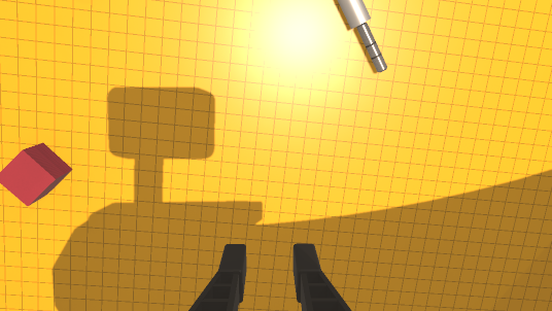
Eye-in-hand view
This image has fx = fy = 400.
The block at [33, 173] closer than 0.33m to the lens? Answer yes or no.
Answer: yes
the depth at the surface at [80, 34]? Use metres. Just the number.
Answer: 0.225
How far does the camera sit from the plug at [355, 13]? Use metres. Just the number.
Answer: 0.223
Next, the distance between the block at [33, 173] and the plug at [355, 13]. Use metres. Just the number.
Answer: 0.197
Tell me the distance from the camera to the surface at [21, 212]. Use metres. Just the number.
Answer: 0.242
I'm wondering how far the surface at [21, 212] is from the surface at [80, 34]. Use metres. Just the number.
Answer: 0.114
